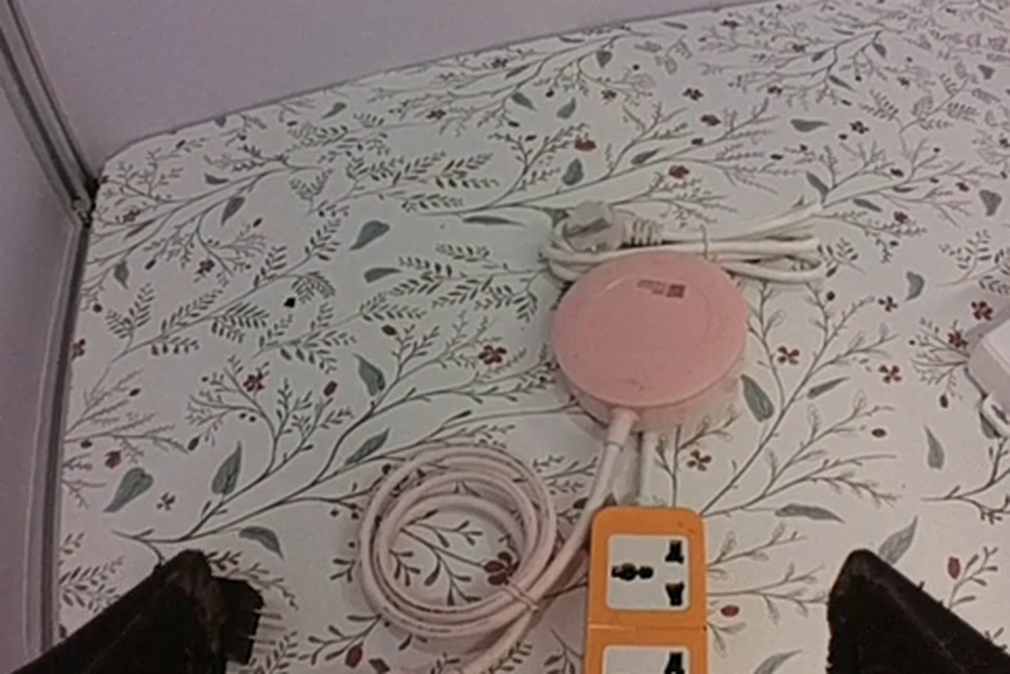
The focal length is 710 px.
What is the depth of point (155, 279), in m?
0.45
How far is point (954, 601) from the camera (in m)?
0.27
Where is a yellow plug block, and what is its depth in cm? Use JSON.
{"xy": [647, 643], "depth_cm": 24.7}
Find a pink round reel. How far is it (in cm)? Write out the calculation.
Position in the image: (651, 325)
Opposite edges: (553, 341), (745, 341)
Apparent span = 745 - 553 = 192 px
Physical span ≈ 9.7 cm
Distance from the camera = focal length * physical span / apparent span = 710 * 9.7 / 192 = 35.9 cm
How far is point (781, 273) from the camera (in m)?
0.41
